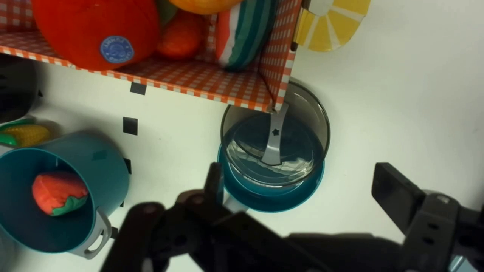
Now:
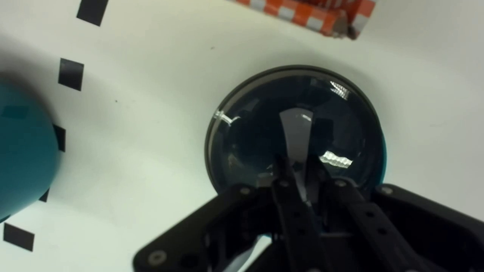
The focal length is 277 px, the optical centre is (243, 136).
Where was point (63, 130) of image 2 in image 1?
[129, 160]
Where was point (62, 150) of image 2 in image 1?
[130, 173]
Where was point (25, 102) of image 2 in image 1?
[107, 147]
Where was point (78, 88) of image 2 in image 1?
[135, 134]
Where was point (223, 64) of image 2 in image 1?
[223, 108]
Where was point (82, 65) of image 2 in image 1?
[136, 119]
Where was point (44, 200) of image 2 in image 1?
[122, 206]
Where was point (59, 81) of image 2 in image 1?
[123, 131]
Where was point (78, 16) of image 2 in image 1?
[130, 90]
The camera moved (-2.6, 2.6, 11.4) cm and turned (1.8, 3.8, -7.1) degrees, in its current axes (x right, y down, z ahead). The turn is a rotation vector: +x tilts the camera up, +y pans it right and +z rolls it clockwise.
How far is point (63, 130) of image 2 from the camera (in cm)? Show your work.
Match in image 1: (129, 160)
Lens distortion: small
Without the rotation = (129, 160) rotated by (-1.8, -3.8, 7.1) degrees = (104, 154)
Disparity in x = 104 - 63 = 41 px
Pixels from centre = 104 - 243 = -139 px
Depth = (focal length · move right - pixels from centre · move ahead) / disparity = (277 · (-2.6) - (-139) · 11.4) / 41 = (-720.2 - (-1584.6)) / 41 = 864.4 / 41 = 21.1 cm
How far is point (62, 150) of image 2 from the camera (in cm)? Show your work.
Match in image 1: (130, 173)
Lens distortion: small
Without the rotation = (130, 173) rotated by (-1.8, -3.8, 7.1) degrees = (103, 167)
Disparity in x = 103 - 62 = 41 px
Pixels from centre = 103 - 243 = -140 px
Depth = (focal length · move right - pixels from centre · move ahead) / disparity = (277 · (-2.6) - (-140) · 11.4) / 41 = (-720.2 - (-1596)) / 41 = 875.8 / 41 = 21.4 cm
